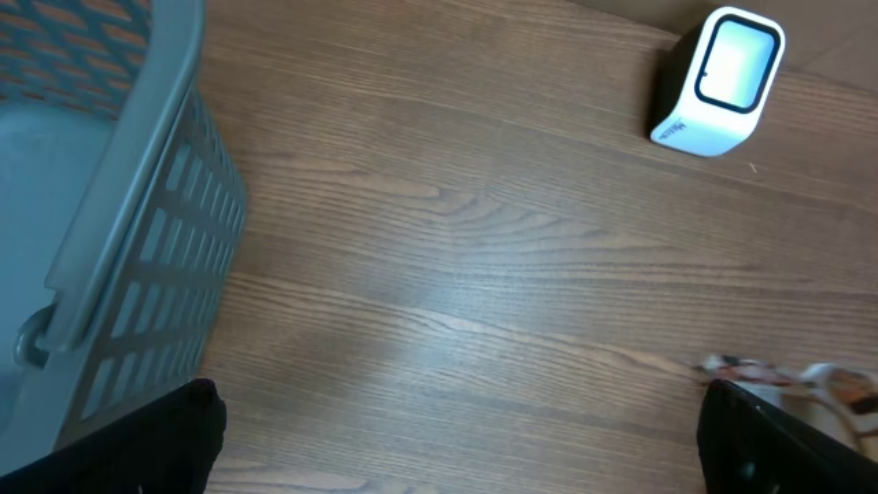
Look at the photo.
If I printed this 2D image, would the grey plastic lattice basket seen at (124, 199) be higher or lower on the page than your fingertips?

Higher

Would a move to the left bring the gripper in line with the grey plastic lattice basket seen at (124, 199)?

Yes

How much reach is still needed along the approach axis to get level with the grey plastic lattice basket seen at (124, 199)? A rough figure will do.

0.08 metres

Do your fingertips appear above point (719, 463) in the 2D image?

Yes

